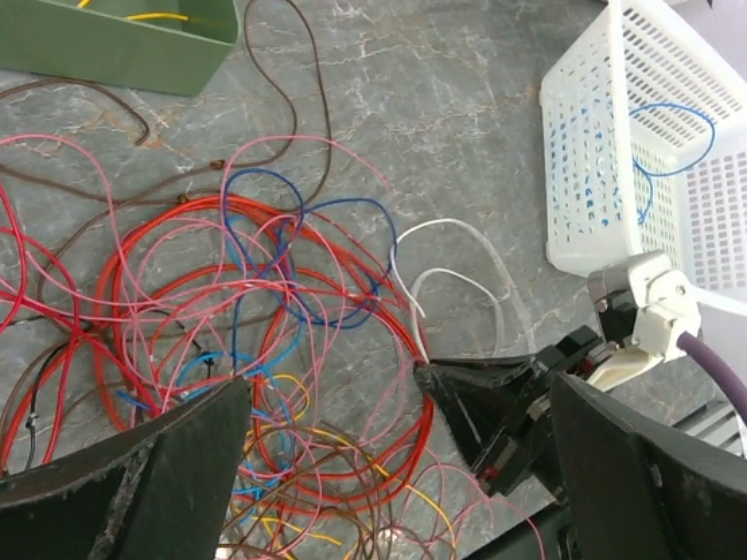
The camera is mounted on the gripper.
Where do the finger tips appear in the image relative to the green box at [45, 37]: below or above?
Below.

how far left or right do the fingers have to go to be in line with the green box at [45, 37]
6 in to the left.

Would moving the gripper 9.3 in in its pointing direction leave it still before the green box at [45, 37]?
No.

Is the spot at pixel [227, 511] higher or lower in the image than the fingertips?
Lower.

